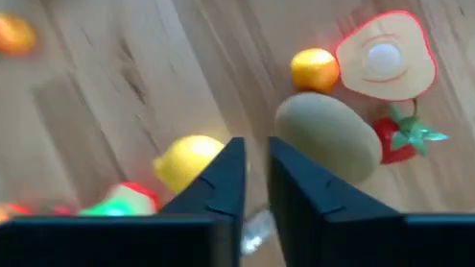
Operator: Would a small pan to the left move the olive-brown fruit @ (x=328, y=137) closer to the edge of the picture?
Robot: yes
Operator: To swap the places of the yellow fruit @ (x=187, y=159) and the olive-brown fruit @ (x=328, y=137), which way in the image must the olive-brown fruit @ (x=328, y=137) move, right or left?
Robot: left
